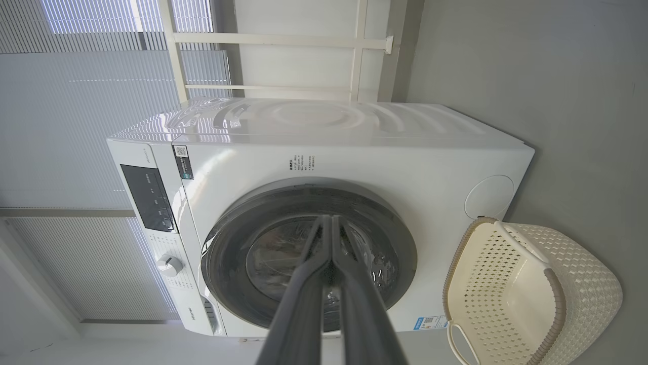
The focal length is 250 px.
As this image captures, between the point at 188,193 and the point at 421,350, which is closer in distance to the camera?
the point at 188,193

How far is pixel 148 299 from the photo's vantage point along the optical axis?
1.693 meters

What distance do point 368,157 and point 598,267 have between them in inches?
13.84

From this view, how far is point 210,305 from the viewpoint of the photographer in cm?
60.7

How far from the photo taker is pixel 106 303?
169.9cm

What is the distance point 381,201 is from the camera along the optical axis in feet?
1.410

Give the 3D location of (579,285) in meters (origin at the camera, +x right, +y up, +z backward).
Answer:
(0.318, -0.129, -0.291)

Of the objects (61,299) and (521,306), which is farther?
(61,299)

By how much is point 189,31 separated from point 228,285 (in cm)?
96.1

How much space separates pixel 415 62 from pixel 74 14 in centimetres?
135.7

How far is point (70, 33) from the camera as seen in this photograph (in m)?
0.940

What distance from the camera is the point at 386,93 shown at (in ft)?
3.334

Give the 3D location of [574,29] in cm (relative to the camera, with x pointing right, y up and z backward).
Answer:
(41.0, 24.7, -37.8)

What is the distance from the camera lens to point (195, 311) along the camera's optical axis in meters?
0.613

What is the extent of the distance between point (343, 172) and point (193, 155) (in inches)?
10.15

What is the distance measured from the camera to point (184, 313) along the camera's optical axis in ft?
2.021

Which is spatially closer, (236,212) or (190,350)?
(236,212)

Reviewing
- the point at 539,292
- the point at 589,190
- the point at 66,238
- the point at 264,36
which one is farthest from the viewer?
the point at 66,238

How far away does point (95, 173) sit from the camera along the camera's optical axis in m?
1.228

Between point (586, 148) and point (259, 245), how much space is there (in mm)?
594

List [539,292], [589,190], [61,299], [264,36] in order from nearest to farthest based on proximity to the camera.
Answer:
[589,190], [539,292], [264,36], [61,299]

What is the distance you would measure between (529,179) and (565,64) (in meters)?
0.206

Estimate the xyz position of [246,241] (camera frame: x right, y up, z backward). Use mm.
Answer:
(-150, -119, -488)
